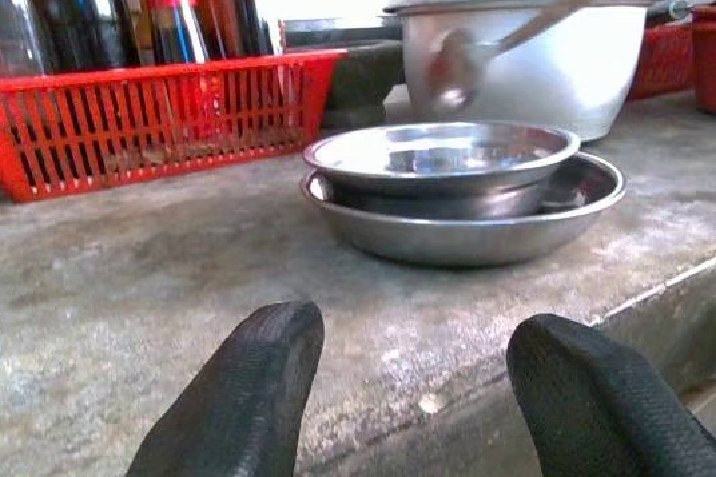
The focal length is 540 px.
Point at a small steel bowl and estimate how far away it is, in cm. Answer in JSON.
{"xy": [424, 159], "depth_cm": 32.8}
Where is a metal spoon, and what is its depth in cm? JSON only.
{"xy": [457, 70], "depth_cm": 42.8}
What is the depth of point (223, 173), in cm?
43.6
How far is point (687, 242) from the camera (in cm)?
26.1
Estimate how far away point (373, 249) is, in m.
0.253
